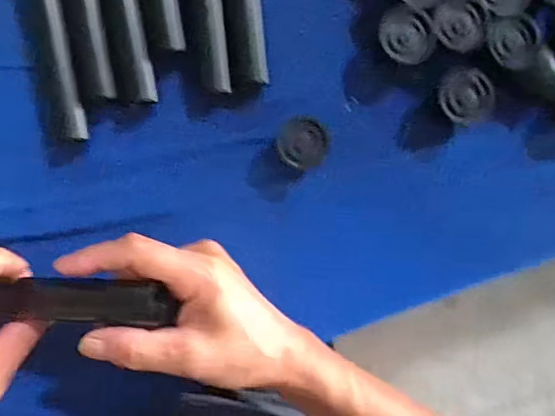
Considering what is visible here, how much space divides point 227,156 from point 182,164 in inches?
1.29

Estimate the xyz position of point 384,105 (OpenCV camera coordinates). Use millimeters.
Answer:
(74, -72, 360)

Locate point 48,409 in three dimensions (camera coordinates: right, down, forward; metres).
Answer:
(-0.174, 0.153, 0.372)

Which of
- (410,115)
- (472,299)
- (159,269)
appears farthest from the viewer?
(472,299)

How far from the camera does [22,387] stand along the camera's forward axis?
0.367 metres

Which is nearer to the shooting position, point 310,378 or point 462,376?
point 310,378

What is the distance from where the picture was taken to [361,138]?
1.198 feet

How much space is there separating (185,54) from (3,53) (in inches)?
4.99

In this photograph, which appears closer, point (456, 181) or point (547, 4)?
point (547, 4)

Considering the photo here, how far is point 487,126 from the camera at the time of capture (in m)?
0.365

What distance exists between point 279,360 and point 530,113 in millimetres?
239

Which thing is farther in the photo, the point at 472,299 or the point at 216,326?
the point at 472,299

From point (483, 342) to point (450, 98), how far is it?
3.020 feet

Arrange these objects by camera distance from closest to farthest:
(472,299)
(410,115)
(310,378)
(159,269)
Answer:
(159,269) → (310,378) → (410,115) → (472,299)

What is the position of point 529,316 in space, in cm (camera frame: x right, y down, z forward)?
(53.1, 23.1, 112.0)

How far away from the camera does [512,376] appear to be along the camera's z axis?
3.788 ft

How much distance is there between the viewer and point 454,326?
111.2cm

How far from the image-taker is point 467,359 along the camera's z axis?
1.128 metres

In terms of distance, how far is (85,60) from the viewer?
0.324 meters

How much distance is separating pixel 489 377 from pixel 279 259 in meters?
0.956

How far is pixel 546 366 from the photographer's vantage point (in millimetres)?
1143

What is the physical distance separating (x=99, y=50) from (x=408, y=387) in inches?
40.24

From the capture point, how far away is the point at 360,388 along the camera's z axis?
325 mm
